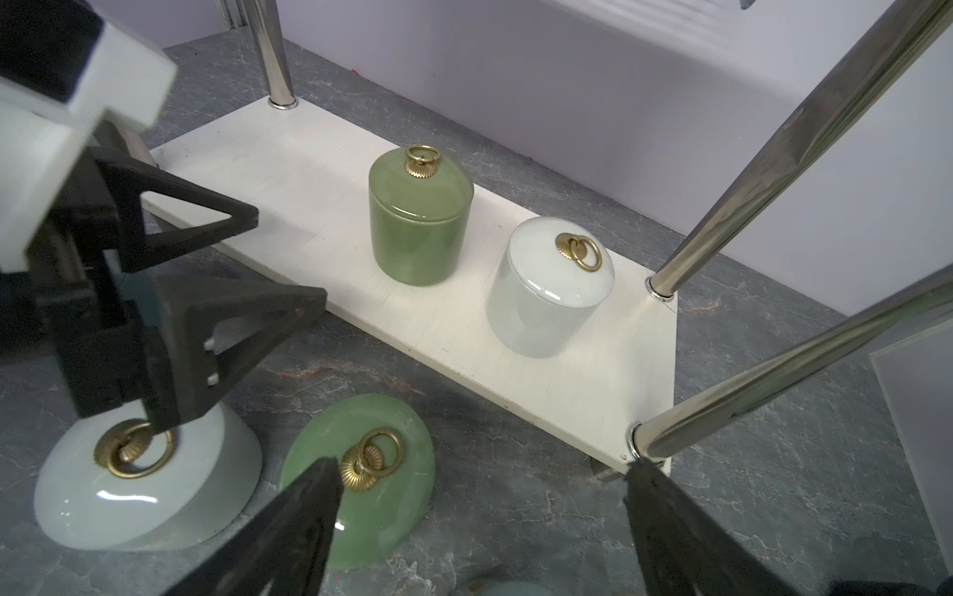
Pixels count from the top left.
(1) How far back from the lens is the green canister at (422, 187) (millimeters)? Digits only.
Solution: 227
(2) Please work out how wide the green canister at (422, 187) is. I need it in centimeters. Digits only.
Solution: 6.9
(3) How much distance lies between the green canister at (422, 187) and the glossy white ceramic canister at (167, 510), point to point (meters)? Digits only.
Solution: 0.207
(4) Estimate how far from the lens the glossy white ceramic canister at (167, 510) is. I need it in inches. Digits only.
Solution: 6.2
